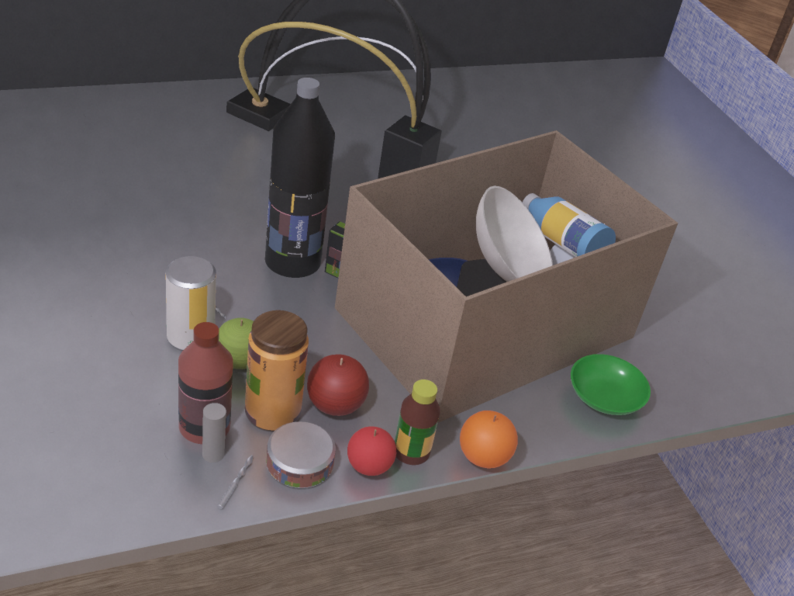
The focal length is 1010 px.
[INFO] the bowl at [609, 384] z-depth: 1.5m.
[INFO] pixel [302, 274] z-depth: 1.6m.
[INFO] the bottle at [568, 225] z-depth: 1.4m.
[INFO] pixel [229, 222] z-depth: 1.6m.
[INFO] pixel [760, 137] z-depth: 2.1m.
